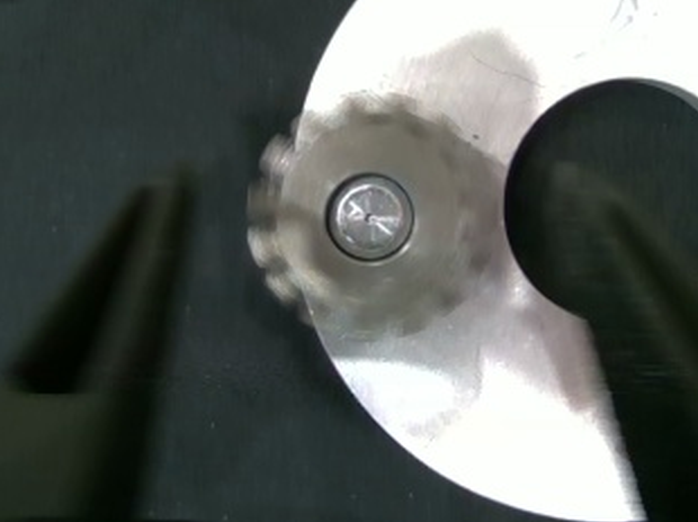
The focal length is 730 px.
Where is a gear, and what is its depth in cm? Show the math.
Pixel: (372, 291)
Edges: (314, 320), (423, 115)
Apparent size = √((423 − 314)² + (320 − 115)²) = 232 px
Real size ≈ 3.9 cm
Distance = focal length × real size ÷ apparent size = 730 × 3.9 ÷ 232 = 12.3 cm
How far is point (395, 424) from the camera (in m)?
0.154
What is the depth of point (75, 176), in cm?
15.6
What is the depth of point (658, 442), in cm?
8.8
